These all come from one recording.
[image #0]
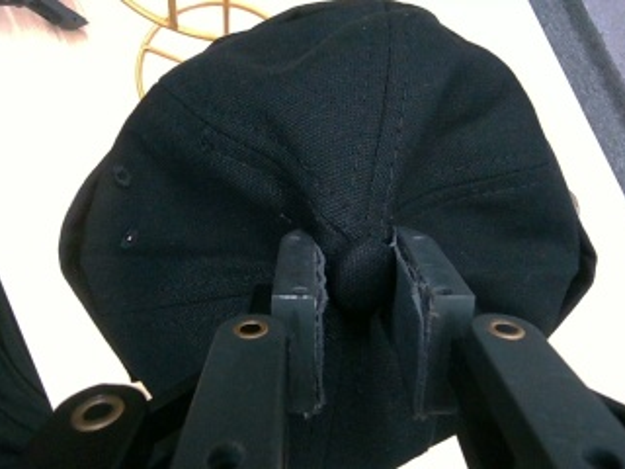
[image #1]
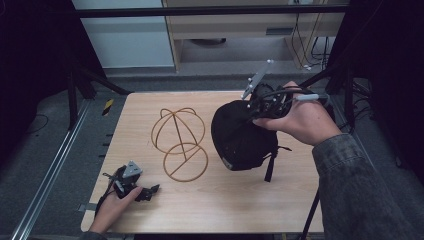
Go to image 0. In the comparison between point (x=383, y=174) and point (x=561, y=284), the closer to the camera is point (x=383, y=174).
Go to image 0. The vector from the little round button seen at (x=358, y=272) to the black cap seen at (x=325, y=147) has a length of 3.3 centimetres.
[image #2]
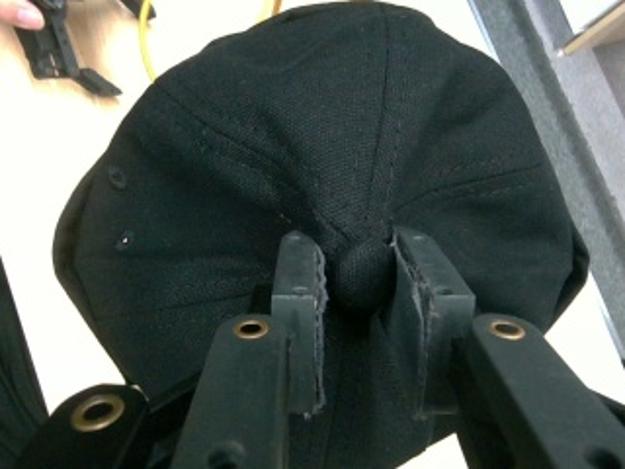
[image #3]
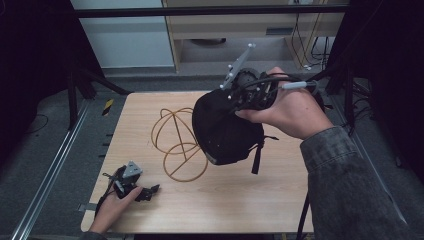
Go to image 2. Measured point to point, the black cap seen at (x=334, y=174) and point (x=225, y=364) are 5.8 centimetres apart.
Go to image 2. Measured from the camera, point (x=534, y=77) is 137.8 centimetres away.
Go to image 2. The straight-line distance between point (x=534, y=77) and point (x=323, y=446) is 156.5 centimetres.
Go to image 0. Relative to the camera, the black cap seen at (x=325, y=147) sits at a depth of 10.7 centimetres.
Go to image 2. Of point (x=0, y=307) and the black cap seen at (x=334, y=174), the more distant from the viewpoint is point (x=0, y=307).
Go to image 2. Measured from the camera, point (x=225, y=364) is 6.3 centimetres away.
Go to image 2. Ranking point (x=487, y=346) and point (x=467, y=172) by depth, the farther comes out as point (x=467, y=172).
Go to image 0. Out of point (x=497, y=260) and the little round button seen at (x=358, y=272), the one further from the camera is point (x=497, y=260).
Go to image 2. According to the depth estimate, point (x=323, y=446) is 11.7 centimetres from the camera.
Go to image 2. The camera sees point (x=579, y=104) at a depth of 140.0 centimetres.
